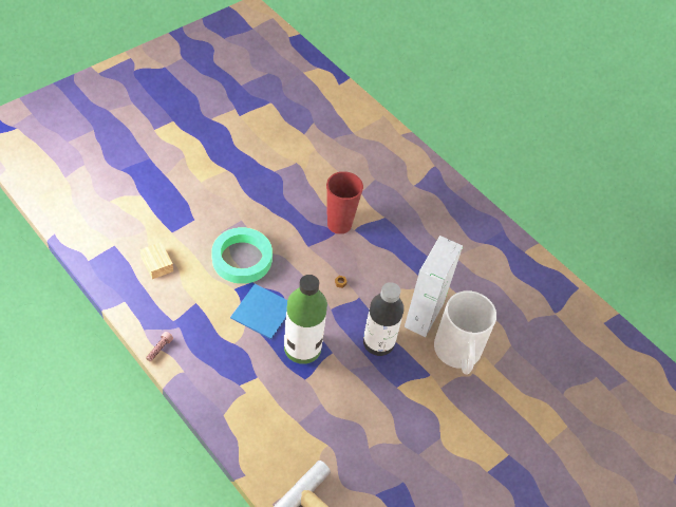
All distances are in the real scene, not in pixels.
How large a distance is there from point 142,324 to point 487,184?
147.5cm

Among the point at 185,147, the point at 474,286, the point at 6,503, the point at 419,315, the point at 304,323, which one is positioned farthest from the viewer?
the point at 6,503

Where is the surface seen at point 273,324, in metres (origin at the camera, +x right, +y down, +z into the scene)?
(-0.111, 0.122, 1.505)

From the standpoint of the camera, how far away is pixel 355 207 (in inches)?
62.27

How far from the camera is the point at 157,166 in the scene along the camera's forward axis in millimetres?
1700

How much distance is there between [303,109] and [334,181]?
0.980ft

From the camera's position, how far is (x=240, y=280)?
1.55m

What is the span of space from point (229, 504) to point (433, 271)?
0.93 meters

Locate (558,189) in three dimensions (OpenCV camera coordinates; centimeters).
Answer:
(67.5, -19.6, 270.4)

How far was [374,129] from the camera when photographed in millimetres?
1809

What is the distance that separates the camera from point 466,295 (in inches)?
57.31

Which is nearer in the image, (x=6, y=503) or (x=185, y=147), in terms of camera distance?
(x=185, y=147)

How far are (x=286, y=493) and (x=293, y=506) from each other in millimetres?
22

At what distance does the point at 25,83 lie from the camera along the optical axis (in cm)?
277.9

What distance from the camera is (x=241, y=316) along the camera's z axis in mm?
1510

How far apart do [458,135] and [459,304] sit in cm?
141.7

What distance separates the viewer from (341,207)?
156.5 centimetres

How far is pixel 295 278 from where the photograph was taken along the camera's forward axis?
1.57 metres

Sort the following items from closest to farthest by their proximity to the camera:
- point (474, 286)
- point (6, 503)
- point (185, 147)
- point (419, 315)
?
point (419, 315), point (474, 286), point (185, 147), point (6, 503)

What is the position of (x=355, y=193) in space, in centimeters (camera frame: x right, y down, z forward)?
(3.2, -10.8, 160.3)

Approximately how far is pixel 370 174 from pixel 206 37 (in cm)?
51.4

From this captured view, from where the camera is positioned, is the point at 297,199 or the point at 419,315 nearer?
the point at 419,315

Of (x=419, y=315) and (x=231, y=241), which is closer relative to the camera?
(x=419, y=315)
